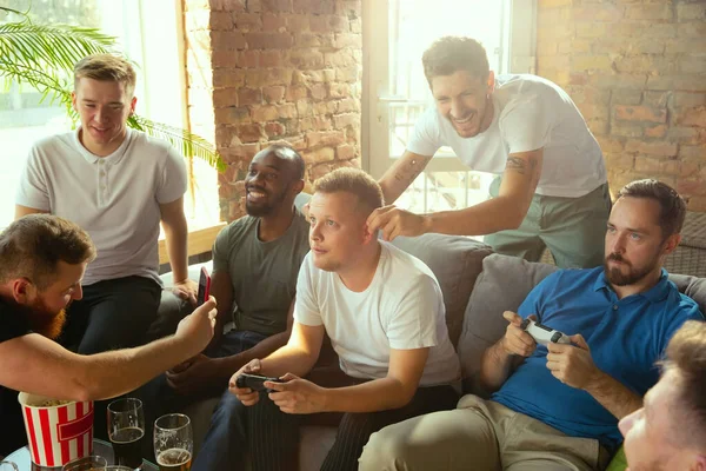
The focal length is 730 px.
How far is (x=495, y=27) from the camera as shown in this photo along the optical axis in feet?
15.1

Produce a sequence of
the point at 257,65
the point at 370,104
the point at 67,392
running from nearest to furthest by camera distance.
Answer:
the point at 67,392, the point at 257,65, the point at 370,104

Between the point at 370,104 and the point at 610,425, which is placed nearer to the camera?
the point at 610,425

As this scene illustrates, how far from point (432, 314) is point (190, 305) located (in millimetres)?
1138

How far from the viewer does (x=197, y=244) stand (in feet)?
11.2

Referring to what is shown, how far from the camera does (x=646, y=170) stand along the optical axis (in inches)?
174

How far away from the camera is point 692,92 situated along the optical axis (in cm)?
421

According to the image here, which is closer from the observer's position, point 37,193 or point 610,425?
point 610,425

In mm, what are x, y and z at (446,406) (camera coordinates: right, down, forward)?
(269, 493, 2096)

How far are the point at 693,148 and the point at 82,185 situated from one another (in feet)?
11.2

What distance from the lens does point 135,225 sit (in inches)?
102

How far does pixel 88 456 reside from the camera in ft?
4.93

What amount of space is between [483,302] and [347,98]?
7.06 ft

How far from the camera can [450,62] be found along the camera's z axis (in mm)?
2229

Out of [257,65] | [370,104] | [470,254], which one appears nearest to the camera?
[470,254]

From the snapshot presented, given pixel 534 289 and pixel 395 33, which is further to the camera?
pixel 395 33

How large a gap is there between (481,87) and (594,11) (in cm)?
258

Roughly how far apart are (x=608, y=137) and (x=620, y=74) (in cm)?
38

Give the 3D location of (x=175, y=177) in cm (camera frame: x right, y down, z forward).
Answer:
(-65, -21, 266)

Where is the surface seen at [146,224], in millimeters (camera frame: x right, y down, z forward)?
(-748, -40, 2635)

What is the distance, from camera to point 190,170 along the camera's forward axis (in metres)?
3.64

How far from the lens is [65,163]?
2.54m

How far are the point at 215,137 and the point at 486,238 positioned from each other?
4.60 feet
